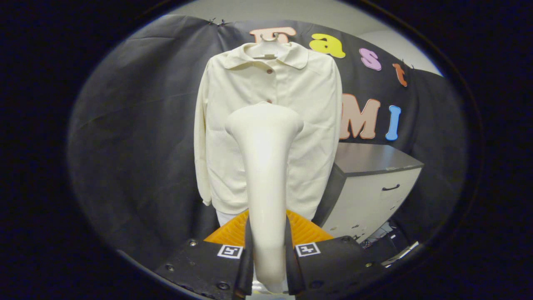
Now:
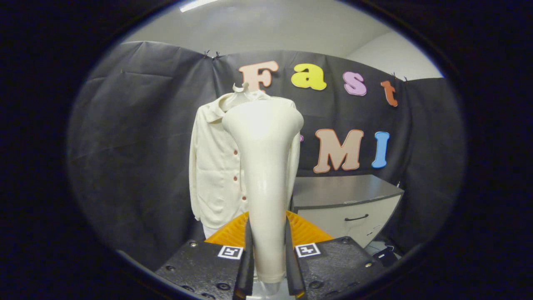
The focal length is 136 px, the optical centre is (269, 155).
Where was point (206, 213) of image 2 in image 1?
[221, 193]
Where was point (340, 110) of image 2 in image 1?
[359, 79]
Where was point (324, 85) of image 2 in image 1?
[343, 54]
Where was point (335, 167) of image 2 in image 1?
[354, 134]
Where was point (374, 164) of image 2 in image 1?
[387, 136]
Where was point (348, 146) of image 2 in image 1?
[366, 114]
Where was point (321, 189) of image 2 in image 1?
[357, 156]
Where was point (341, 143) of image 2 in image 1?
[361, 110]
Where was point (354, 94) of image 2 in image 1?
[371, 68]
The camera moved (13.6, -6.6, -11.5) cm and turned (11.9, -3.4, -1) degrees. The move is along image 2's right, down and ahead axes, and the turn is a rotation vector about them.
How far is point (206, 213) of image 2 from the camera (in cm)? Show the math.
Same point in image 1: (221, 193)
Lens distortion: too large to triangulate
Depth by eye ≈ 47.4 cm
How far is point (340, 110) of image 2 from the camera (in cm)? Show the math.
Same point in image 1: (359, 79)
Lens distortion: too large to triangulate
Depth by eye ≈ 73.9 cm
